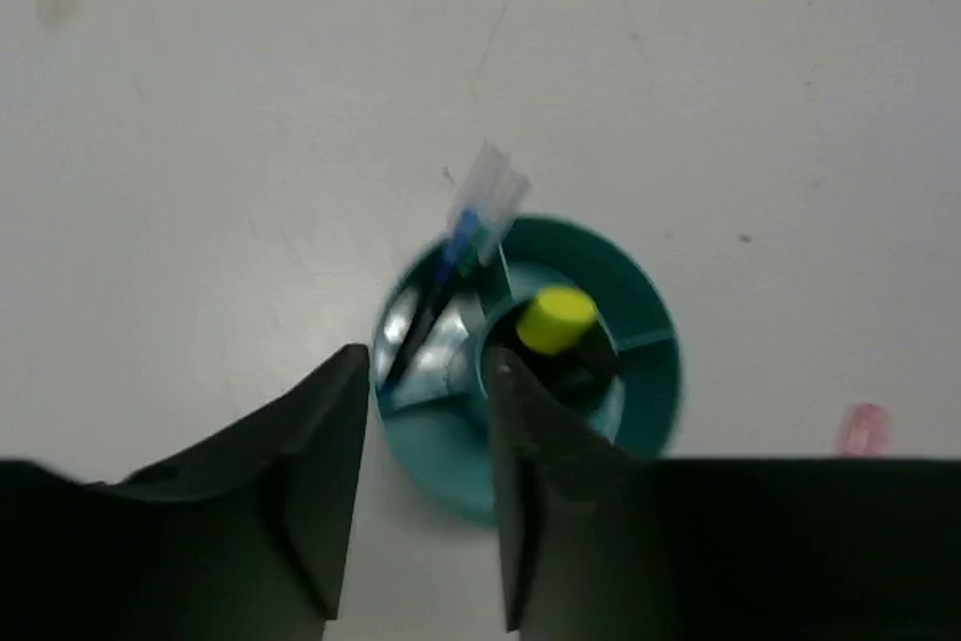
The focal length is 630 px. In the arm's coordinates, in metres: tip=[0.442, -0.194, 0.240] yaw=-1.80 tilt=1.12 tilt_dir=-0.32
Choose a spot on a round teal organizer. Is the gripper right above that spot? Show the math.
Round teal organizer: at (434, 417)
Where the gripper would land: (386, 393)
Gap right in the picture ≈ 0.023 m
Gap up in the picture ≈ -0.010 m
Picture right, in the arm's axes = (cos(yaw), sin(yaw)) = (cos(-1.80), sin(-1.80)) = (-0.227, -0.974)
Picture up, in the arm's axes = (-sin(yaw), cos(yaw)) = (0.974, -0.227)
Move = gap right * picture right + gap up * picture up = 0.023 * (-0.227, -0.974) + (-0.010) * (0.974, -0.227) = (-0.015, -0.020) m
New position = tip + move = (0.442, -0.194) + (-0.015, -0.020) = (0.427, -0.214) m
Distance to move = sqrt((-0.015)^2 + (-0.020)^2) = 0.025 m
Lined up (within 0.02 m)? 0.025 >= 0.02, so no
